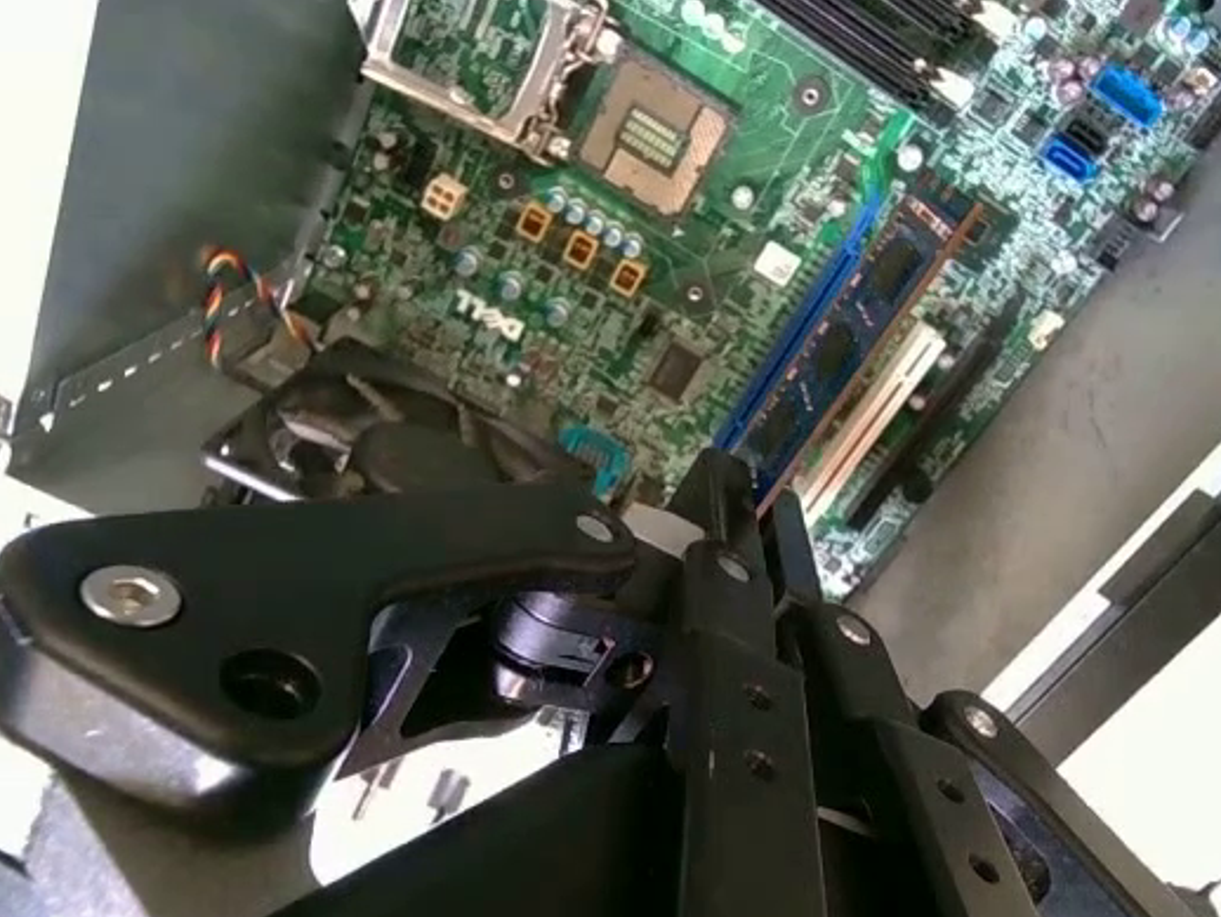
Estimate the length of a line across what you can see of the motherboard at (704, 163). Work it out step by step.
Physical size ≈ 24.9 cm
Endpoints: (356, 13), (1066, 320)
Size in the image = √((1066 − 356)² + (320 − 13)²) = 774 px
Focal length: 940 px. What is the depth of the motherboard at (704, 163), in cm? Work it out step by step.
Depth = focal length × physical size / size in the image = 940 × 24.9 / 774 = 30.2 cm
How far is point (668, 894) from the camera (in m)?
0.068
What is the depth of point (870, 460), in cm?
36.2
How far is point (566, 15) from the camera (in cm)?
28.5
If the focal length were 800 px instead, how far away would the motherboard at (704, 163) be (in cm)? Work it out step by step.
Depth = focal length × physical size / size in the image = 800 × 24.9 / 774 = 25.7 cm
